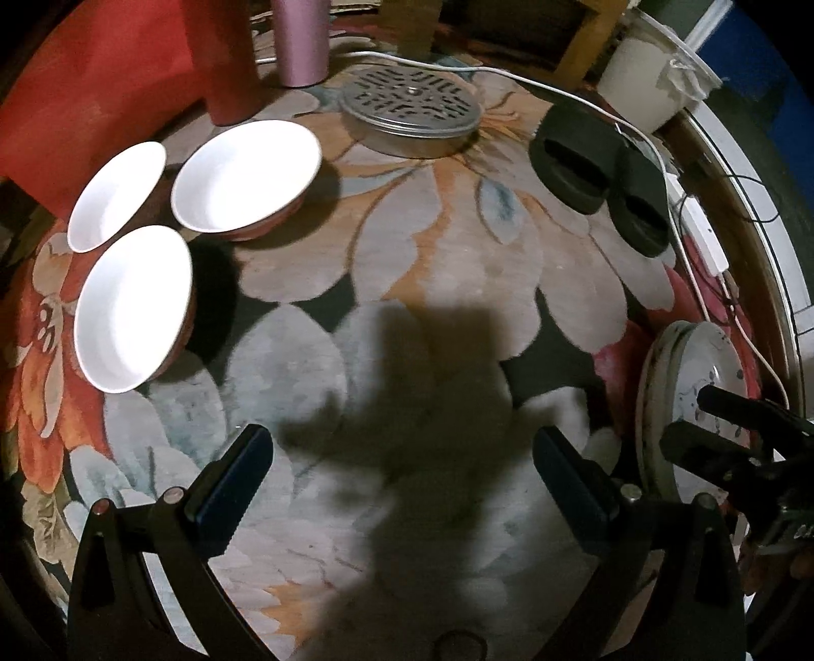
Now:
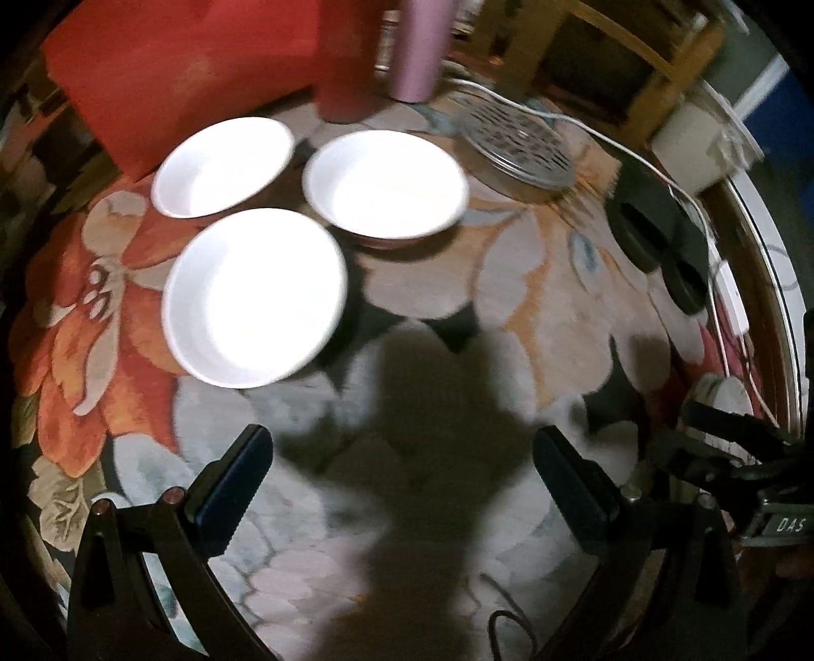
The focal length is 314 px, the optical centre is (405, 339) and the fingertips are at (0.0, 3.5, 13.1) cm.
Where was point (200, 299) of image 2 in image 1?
[103, 321]
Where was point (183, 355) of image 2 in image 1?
[87, 372]
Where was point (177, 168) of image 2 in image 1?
[86, 207]
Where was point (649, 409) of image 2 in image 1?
[600, 370]
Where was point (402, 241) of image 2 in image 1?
[253, 228]
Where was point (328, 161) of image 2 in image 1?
[195, 168]
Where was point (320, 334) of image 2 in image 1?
[175, 337]
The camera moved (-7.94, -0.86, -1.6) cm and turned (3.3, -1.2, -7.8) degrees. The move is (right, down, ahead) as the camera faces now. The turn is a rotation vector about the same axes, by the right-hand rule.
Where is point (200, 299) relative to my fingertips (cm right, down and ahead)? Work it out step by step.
Same point in image 1: (103, 321)
Lens distortion: too large to triangulate
Estimated depth ≈ 16.7 cm
Right of the camera ≈ -13.0 cm
Down from the camera ≈ -2.5 cm
From the fingertips = (right, down, depth) − fingertips = (-13.0, -2.5, 16.7) − (0.0, 3.5, 13.1) = (-13.0, -6.0, 3.6) cm
Is that point where the fingertips would close? no
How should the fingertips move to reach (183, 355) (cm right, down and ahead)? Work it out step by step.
Same point in image 1: (87, 372)
Lens distortion: too large to triangulate
Estimated depth ≈ 13.8 cm
Right of the camera ≈ -12.0 cm
Down from the camera ≈ 0.9 cm
From the fingertips = (right, down, depth) − fingertips = (-12.0, 0.9, 13.8) − (0.0, 3.5, 13.1) = (-12.0, -2.6, 0.7) cm
Is that point where the fingertips would close? no
